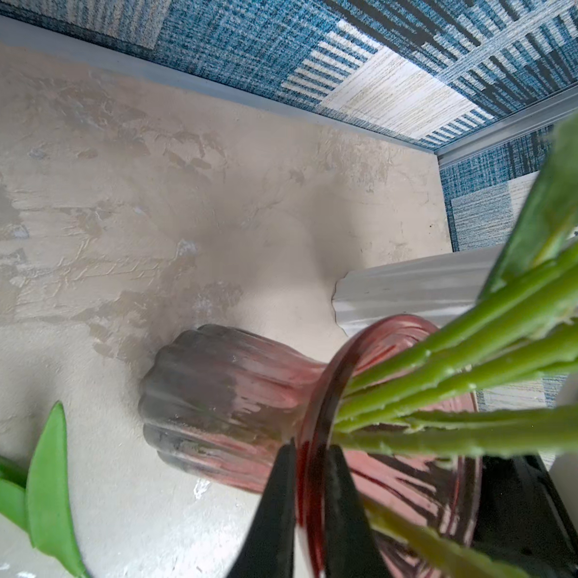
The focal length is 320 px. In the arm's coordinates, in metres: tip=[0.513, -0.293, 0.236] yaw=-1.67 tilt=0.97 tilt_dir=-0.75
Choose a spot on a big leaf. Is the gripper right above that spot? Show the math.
Big leaf: pixel (51, 528)
Where the gripper would land: (138, 406)
Error right in the picture ≈ -0.042 m
Error up in the picture ≈ -0.063 m
Picture right, in the arm's axes = (cos(yaw), sin(yaw)) = (cos(-1.67), sin(-1.67)) = (-0.099, -0.995)
Picture up, in the arm's axes = (-sin(yaw), cos(yaw)) = (0.995, -0.099)
Move = error right * picture right + error up * picture up = -0.042 * (-0.099, -0.995) + (-0.063) * (0.995, -0.099) = (-0.059, 0.048) m
Target = tip + move = (0.513, -0.293) + (-0.059, 0.048) = (0.454, -0.245) m
Length of the move = sqrt((-0.059)^2 + 0.048^2) = 0.076 m
Lined up (within 0.02 m)? 0.076 >= 0.02, so no
